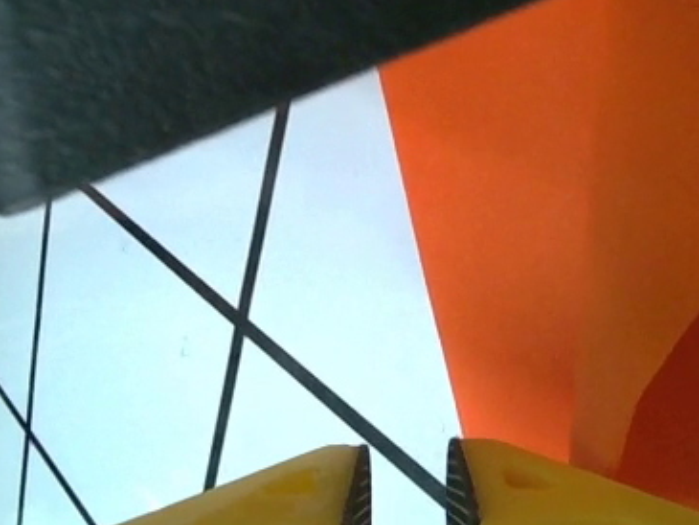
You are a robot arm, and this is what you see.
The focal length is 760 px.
what is distance of point (433, 284) to the camera
Use cm. Roughly is fine.
around 13 centimetres

Depth to point (558, 372), please. Use cm. Roughly is fine.
around 11 centimetres

whats closer to the camera point (391, 433) or point (623, 244)
point (623, 244)

Depth-wise, how much farther is point (313, 250) than point (546, 286)? Use cm. Roughly is fine.
around 4 centimetres

Point (272, 190) — depth? Use cm. Roughly is fine.
around 15 centimetres

How far is point (313, 250) away from point (433, 284)? Use cm. Roughly is fine.
around 3 centimetres

